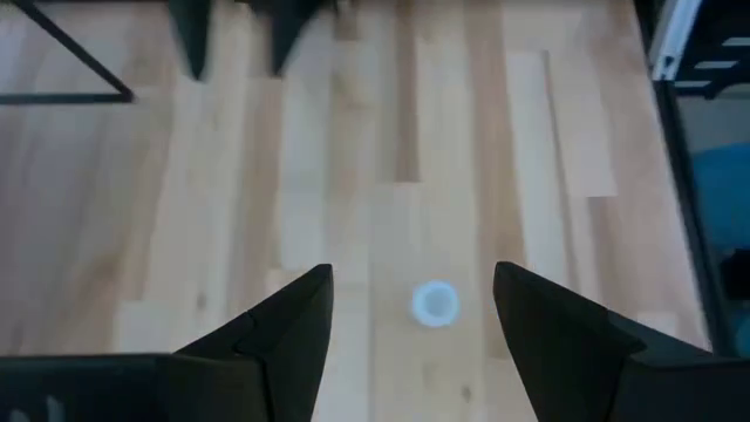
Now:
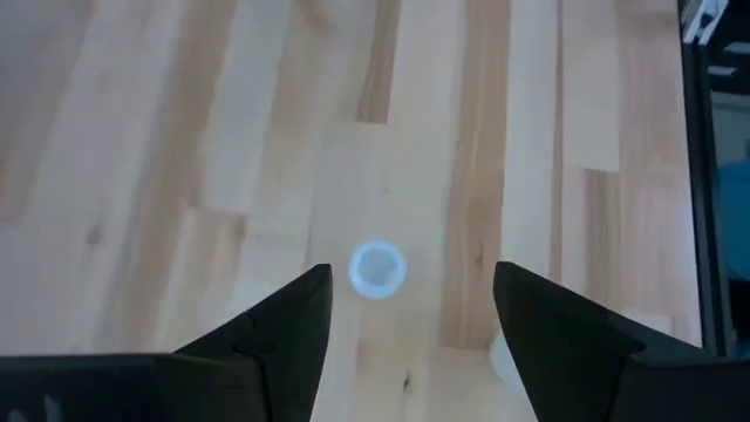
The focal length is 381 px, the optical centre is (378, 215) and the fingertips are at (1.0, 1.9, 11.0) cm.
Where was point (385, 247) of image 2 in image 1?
[440, 285]
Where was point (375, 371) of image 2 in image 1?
[438, 384]
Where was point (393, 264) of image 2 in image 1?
[448, 298]
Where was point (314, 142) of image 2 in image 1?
[364, 204]
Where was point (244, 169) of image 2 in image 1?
[311, 233]
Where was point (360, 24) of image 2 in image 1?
[386, 102]
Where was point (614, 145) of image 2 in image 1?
[609, 174]
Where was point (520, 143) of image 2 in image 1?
[531, 183]
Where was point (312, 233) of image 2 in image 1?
[373, 279]
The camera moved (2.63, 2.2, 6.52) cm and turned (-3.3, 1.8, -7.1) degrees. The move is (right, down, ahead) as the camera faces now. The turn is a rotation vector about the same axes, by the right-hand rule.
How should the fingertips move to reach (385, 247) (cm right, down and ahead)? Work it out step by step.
Same point in image 1: (440, 285)
Lens distortion: small
Corrected for the turn = (440, 285) rotated by (3.3, -1.8, 7.1) degrees = (420, 269)
Disparity in x = 420 − 385 = 35 px
Pixels from centre = 420 − 378 = 42 px
Depth = (focal length × move right − pixels from centre × move ahead) ÷ disparity = (381 × 2.63 − 42 × 6.52) ÷ 35 = (1002.03 − 273.84) ÷ 35 = 728.19 ÷ 35 = 20.8 cm
Right of the camera = (x − centre x) × depth ÷ focal length = (385 − 378) × 20.8 ÷ 381 = 0.4 cm
Down from the camera = (y − centre y) × depth ÷ focal length = (247 − 215) × 20.8 ÷ 381 = 1.7 cm
Offset = (right, down, depth) − fingertips = (0.4, 1.7, 20.8) − (1.0, 1.9, 11.0) = (-0.6, -0.2, 9.8) cm
Is that point where the fingertips would close? no
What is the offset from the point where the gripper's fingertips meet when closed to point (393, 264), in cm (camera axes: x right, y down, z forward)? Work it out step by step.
Same point in image 1: (448, 298)
Lens distortion: small
Corrected for the turn = (448, 298) rotated by (3.3, -1.8, 7.1) degrees = (426, 282)
Disparity in x = 426 − 393 = 33 px
Pixels from centre = 426 − 378 = 48 px
Depth = (focal length × move right − pixels from centre × move ahead) ÷ disparity = (381 × 2.63 − 48 × 6.52) ÷ 33 = (1002.03 − 312.96) ÷ 33 = 689.07 ÷ 33 = 20.9 cm
Right of the camera = (x − centre x) × depth ÷ focal length = (393 − 378) × 20.9 ÷ 381 = 0.8 cm
Down from the camera = (y − centre y) × depth ÷ focal length = (264 − 215) × 20.9 ÷ 381 = 2.7 cm
Offset = (right, down, depth) − fingertips = (0.8, 2.7, 20.9) − (1.0, 1.9, 11.0) = (-0.2, 0.8, 9.9) cm
Is that point where the fingertips would close? no
